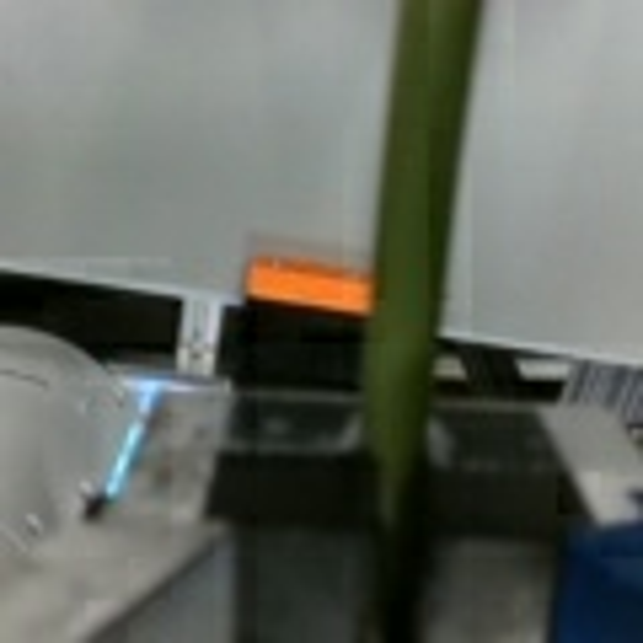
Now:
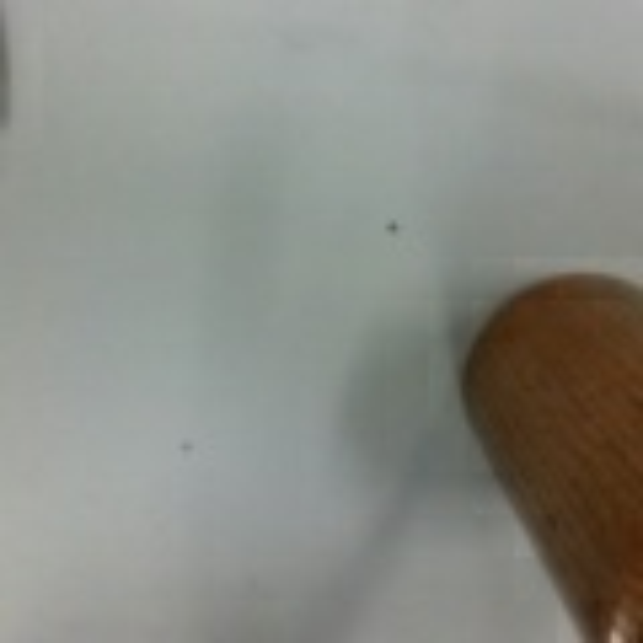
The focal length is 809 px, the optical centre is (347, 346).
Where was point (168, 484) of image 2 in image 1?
out of view
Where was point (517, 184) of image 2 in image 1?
out of view
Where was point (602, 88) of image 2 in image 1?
out of view
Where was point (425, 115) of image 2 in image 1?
out of view
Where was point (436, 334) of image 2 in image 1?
out of view
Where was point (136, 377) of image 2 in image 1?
out of view
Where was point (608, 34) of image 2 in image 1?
out of view
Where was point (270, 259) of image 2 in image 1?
out of view
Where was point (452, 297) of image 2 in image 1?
out of view
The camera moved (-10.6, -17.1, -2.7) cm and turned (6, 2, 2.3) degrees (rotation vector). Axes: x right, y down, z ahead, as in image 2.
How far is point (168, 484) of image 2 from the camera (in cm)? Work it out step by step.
Same point in image 1: out of view, so can't triangulate
Depth ≈ 33.7 cm
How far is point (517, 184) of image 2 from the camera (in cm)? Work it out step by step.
Same point in image 1: out of view, so can't triangulate
Depth ≈ 30.4 cm
